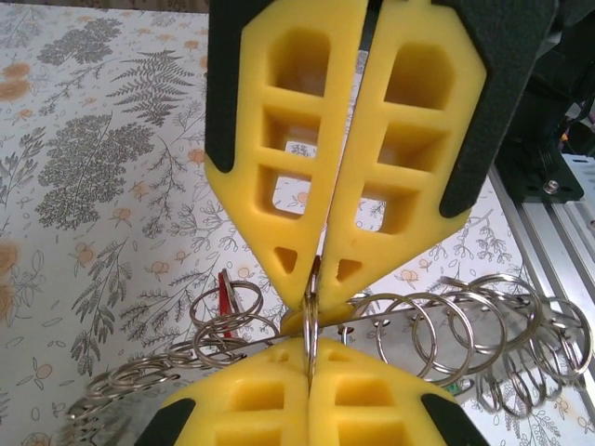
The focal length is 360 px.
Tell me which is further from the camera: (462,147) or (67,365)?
(67,365)

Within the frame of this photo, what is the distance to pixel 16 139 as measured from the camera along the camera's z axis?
369 millimetres

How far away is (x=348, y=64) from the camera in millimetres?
61

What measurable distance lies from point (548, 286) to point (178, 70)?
1.531ft

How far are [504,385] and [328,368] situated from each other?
235mm

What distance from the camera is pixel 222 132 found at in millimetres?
68

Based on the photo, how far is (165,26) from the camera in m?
0.52

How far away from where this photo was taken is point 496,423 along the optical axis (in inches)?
9.28

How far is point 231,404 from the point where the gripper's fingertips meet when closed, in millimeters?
29

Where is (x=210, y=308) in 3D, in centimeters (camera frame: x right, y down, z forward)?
(-6.8, 6.4, 27.3)

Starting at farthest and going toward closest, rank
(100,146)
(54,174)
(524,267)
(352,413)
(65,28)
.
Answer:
(65,28)
(100,146)
(54,174)
(524,267)
(352,413)

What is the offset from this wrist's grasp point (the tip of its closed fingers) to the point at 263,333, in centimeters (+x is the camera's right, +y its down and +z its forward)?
(-2.9, 4.5, 17.0)

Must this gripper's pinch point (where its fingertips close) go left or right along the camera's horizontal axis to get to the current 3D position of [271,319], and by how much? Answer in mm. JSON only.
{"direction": "left", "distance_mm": 24}

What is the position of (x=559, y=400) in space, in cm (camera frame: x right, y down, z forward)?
(17.8, 12.1, 24.6)

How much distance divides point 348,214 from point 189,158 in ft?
1.07

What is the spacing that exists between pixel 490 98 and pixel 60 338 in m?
0.30

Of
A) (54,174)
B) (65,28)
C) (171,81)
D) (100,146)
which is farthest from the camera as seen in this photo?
(65,28)

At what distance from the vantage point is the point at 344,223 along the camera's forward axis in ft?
0.23

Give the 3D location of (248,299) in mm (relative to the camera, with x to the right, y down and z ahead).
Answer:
(-40, 58, 278)

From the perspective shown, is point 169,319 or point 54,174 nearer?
point 169,319

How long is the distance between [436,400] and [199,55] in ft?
1.69

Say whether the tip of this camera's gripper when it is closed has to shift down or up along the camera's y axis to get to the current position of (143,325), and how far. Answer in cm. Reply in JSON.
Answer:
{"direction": "down", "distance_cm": 4.0}

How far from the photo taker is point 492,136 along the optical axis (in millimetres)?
62

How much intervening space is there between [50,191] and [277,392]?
0.35 meters

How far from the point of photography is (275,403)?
72 mm

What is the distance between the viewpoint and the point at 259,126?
67mm
